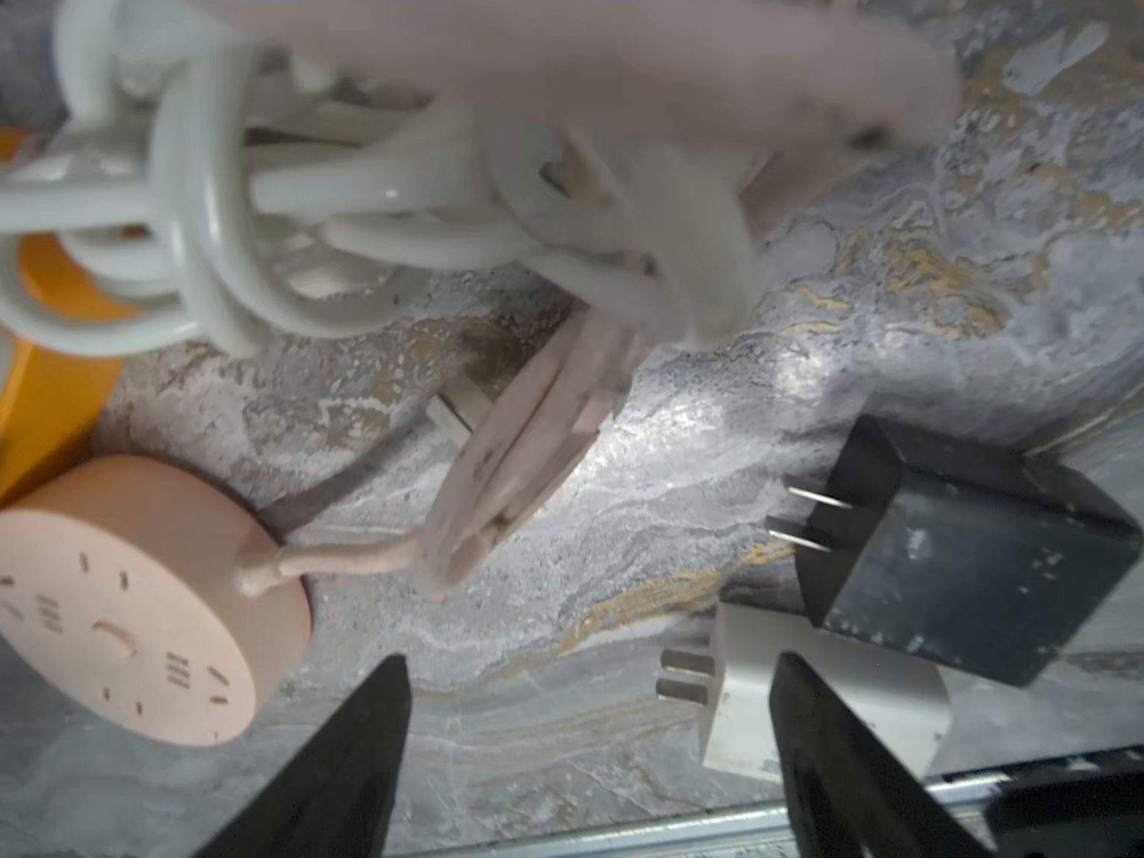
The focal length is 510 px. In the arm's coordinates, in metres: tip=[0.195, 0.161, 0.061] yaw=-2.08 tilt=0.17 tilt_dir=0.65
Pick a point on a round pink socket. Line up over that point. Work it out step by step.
Round pink socket: pixel (122, 605)
Where the gripper would land: (631, 501)
Offset right in the picture ≈ -0.159 m
Offset up in the picture ≈ -0.037 m
Picture right, in the arm's axes = (cos(yaw), sin(yaw)) = (cos(-2.08), sin(-2.08)) = (-0.487, -0.873)
Picture up, in the arm's axes = (-sin(yaw), cos(yaw)) = (0.873, -0.487)
Move = offset right × picture right + offset up × picture up = -0.159 × (-0.487, -0.873) + (-0.037) × (0.873, -0.487) = (0.045, 0.157) m
Goal = tip + move = (0.195, 0.161) + (0.045, 0.157) = (0.240, 0.318) m
Distance to move = √(0.045² + 0.157²) = 0.163 m
Already lined up (within 0.02 m)? 0.163 ≥ 0.02, so no
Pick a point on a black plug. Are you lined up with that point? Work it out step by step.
Black plug: pixel (964, 566)
Where the gripper would land: (631, 501)
Offset right in the picture ≈ 0.076 m
Offset up in the picture ≈ 0.010 m, after correcting for the viewing angle (in raw pixels, the point is below the landing spot)
Picture right, in the arm's axes = (cos(yaw), sin(yaw)) = (cos(-2.08), sin(-2.08)) = (-0.487, -0.873)
Picture up, in the arm's axes = (-sin(yaw), cos(yaw)) = (0.873, -0.487)
Move = offset right × picture right + offset up × picture up = 0.076 × (-0.487, -0.873) + 0.010 × (0.873, -0.487) = (-0.028, -0.071) m
Goal = tip + move = (0.195, 0.161) + (-0.028, -0.071) = (0.167, 0.090) m
Distance to move = √((-0.028)² + (-0.071)²) = 0.076 m
Lined up (within 0.02 m)? 0.076 ≥ 0.02, so no
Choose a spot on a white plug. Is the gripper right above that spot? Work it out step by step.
White plug: pixel (747, 699)
Where the gripper would land: (631, 501)
Offset right in the picture ≈ 0.035 m
Offset up in the picture ≈ -0.041 m
Picture right, in the arm's axes = (cos(yaw), sin(yaw)) = (cos(-2.08), sin(-2.08)) = (-0.487, -0.873)
Picture up, in the arm's axes = (-sin(yaw), cos(yaw)) = (0.873, -0.487)
Move = offset right × picture right + offset up × picture up = 0.035 × (-0.487, -0.873) + (-0.041) × (0.873, -0.487) = (-0.053, -0.011) m
Goal = tip + move = (0.195, 0.161) + (-0.053, -0.011) = (0.142, 0.150) m
Distance to move = √((-0.053)² + (-0.011)²) = 0.054 m
Lined up (within 0.02 m)? 0.054 ≥ 0.02, so no
